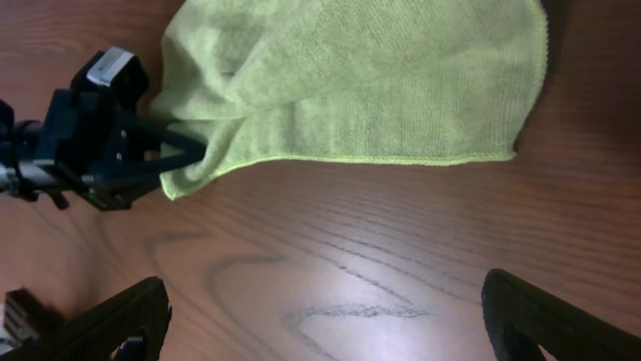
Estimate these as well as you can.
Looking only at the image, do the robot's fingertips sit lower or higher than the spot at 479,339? higher
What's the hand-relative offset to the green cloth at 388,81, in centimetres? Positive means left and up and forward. (-4.2, 4.3, 13.3)
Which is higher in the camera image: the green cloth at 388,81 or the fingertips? the green cloth at 388,81
